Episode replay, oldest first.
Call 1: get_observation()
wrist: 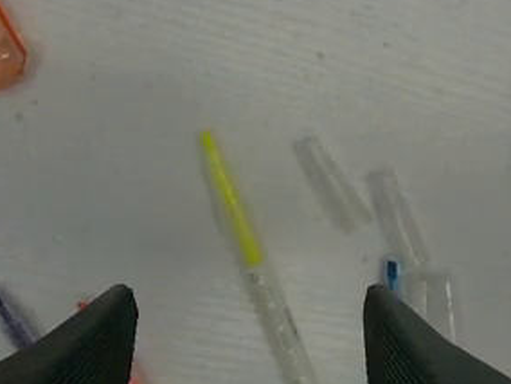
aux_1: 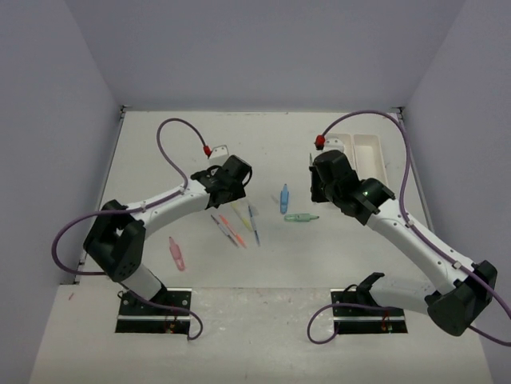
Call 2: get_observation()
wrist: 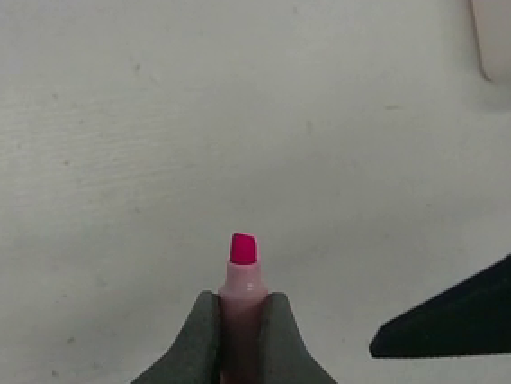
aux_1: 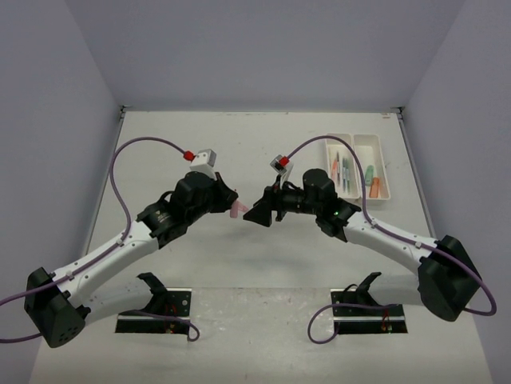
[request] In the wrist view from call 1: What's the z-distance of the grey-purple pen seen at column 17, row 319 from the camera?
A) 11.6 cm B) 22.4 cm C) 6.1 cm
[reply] B) 22.4 cm
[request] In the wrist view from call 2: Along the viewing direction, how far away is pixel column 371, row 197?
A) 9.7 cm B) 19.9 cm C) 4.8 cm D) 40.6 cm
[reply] D) 40.6 cm
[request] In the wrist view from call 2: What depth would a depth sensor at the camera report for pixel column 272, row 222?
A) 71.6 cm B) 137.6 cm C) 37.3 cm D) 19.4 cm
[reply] C) 37.3 cm
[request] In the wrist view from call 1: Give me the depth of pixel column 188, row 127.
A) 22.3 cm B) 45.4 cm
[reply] A) 22.3 cm
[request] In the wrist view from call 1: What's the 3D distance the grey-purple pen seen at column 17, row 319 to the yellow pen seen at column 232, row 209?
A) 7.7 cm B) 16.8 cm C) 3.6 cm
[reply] A) 7.7 cm
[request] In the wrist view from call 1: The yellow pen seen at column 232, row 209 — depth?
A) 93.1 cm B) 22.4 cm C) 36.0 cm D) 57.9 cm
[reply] B) 22.4 cm
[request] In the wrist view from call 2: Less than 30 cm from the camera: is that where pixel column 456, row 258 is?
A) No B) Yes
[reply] A) No
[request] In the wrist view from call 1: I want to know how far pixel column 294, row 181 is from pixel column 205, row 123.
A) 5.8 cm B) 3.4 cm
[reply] B) 3.4 cm
